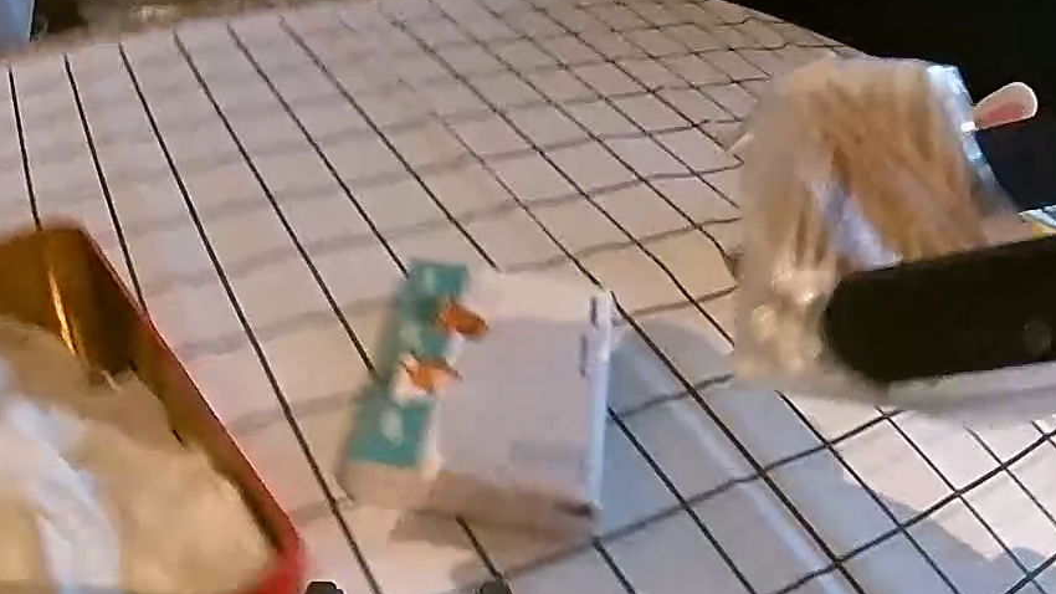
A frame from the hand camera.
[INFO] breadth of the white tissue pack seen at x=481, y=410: 8.4 cm
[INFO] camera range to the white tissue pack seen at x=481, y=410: 32.0 cm
